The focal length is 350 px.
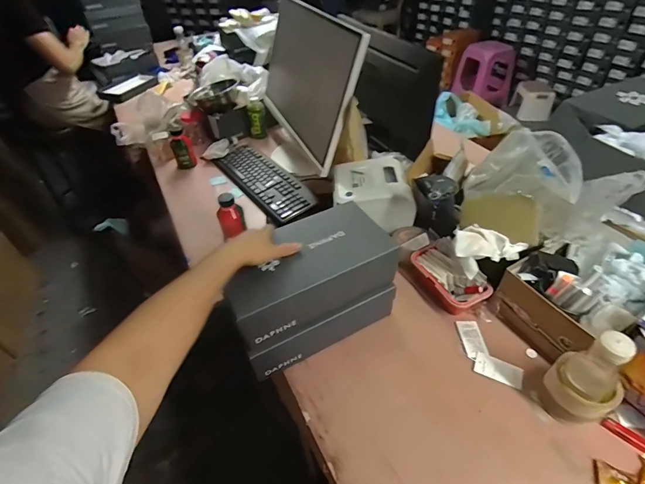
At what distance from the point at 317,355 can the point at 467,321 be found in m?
0.31

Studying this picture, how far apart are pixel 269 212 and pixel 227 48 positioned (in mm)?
1016

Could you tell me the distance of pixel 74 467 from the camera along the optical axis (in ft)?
0.74

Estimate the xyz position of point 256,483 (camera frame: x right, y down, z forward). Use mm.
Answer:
(-213, 786, 1123)

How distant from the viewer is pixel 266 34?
4.898 ft

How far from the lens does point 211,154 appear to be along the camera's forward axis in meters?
1.17

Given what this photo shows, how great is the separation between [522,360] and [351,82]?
2.221 ft

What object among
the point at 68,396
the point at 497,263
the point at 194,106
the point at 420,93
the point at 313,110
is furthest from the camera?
the point at 194,106

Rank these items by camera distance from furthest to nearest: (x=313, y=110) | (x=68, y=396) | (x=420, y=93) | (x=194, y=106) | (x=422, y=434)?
(x=194, y=106), (x=313, y=110), (x=420, y=93), (x=422, y=434), (x=68, y=396)

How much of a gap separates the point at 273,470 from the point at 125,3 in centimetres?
254.7

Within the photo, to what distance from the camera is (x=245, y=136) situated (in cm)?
126.8

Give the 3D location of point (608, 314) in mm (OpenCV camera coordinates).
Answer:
(488, 124, 589)

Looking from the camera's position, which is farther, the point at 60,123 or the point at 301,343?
the point at 60,123

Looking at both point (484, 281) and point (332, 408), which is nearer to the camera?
point (332, 408)

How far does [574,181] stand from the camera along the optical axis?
619 millimetres

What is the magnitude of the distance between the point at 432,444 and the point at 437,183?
1.553 ft

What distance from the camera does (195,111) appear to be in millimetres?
1269

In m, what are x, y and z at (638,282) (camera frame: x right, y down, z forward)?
(0.570, 0.072, 0.622)

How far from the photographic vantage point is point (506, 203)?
109.6 centimetres

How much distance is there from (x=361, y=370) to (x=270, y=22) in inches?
61.03

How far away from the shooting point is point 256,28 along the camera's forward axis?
1.48 meters

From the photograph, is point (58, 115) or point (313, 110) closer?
point (313, 110)

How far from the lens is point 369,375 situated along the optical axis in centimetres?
63.2
